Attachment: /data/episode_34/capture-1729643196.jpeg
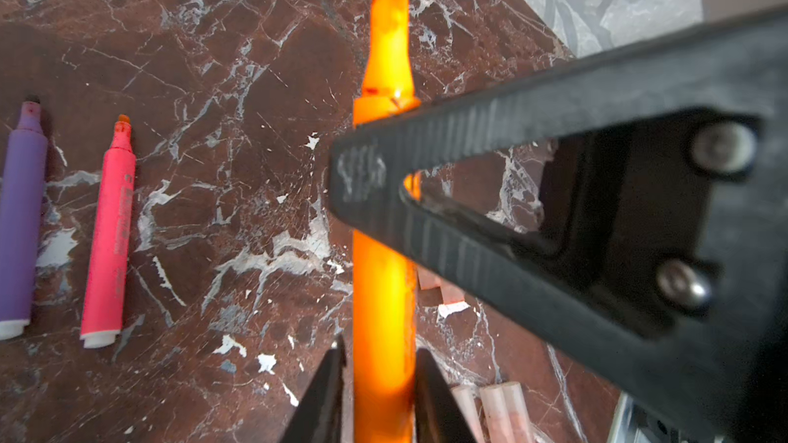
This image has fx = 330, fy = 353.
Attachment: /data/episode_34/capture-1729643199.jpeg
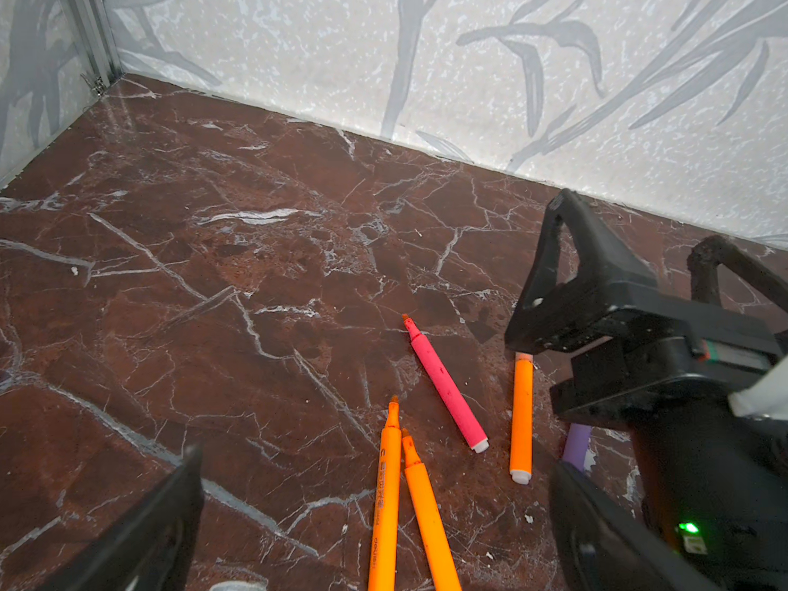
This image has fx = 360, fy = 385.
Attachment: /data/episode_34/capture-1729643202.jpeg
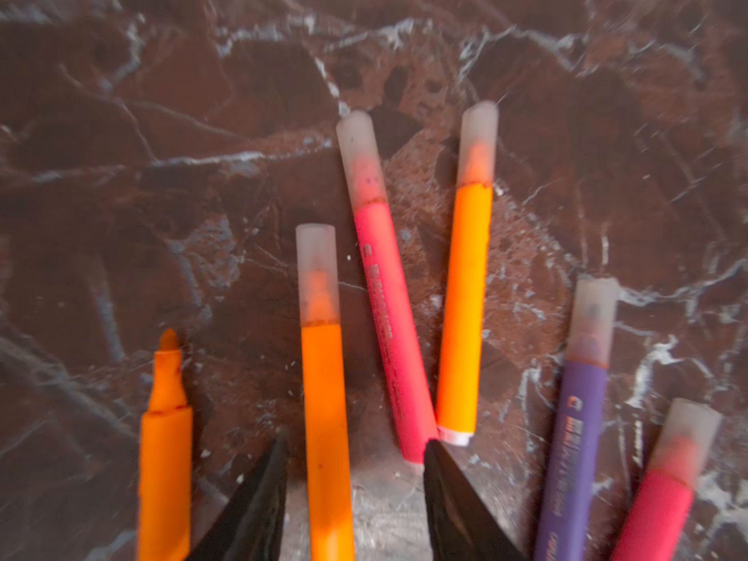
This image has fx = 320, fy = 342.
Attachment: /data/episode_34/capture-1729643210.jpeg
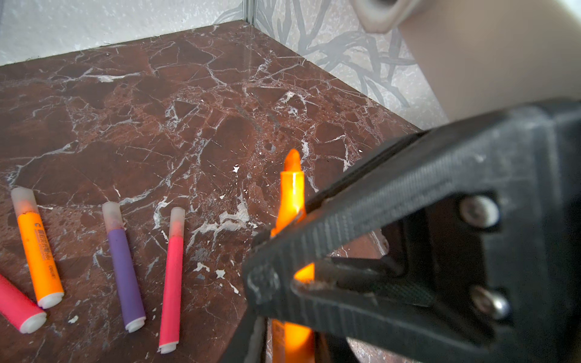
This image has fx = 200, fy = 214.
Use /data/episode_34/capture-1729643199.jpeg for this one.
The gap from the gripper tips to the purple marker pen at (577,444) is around 0.273 m.
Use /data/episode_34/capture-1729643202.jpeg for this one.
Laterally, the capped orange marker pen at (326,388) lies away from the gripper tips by 0.010 m left.
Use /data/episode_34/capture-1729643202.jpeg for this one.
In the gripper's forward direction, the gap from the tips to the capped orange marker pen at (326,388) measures 0.023 m.
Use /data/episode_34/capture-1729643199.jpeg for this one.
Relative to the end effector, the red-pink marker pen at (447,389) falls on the right.
